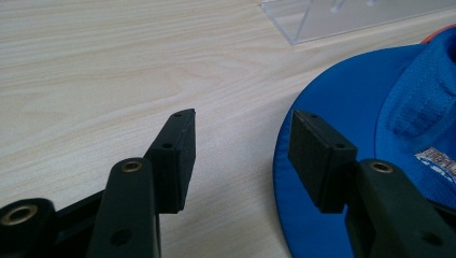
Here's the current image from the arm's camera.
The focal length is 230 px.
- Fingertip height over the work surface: 0.036 m
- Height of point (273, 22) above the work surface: 0.000 m
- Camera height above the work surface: 0.131 m
